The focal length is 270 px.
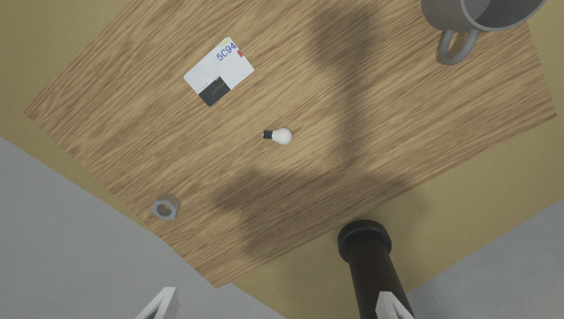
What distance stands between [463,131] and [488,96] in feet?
0.178

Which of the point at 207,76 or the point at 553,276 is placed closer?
the point at 207,76

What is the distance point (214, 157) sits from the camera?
0.430 meters

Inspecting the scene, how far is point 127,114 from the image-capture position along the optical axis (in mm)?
407

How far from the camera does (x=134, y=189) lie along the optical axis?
462mm

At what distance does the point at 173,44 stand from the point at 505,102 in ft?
1.495

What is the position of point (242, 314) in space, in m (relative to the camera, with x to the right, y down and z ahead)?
(-0.268, 1.047, 1.855)

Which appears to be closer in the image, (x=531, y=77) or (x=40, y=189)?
(x=531, y=77)

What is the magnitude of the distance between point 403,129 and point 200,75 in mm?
298

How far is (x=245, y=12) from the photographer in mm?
343

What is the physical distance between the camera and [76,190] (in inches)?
58.73

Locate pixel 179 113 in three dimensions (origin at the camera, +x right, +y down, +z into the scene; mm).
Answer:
(-151, -67, 403)

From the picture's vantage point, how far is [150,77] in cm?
38.2

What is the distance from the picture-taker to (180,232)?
1.631 ft

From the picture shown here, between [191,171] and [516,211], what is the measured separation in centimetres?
53.3

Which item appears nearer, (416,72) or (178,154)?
(416,72)

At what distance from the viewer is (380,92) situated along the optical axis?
0.377 metres
